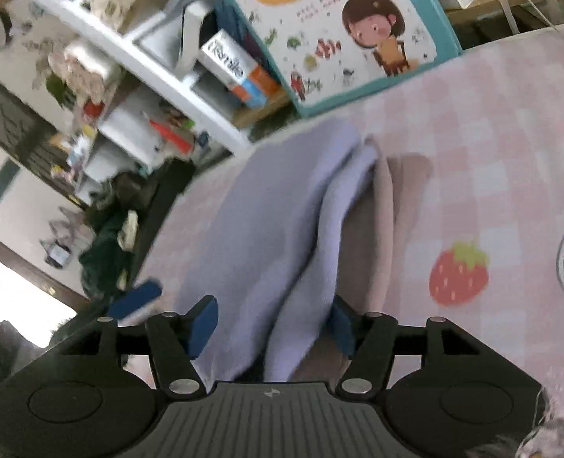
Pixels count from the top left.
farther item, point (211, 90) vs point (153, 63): point (211, 90)
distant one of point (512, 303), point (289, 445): point (512, 303)
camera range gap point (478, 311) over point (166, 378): 8.7 centimeters
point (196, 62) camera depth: 45.0 centimeters
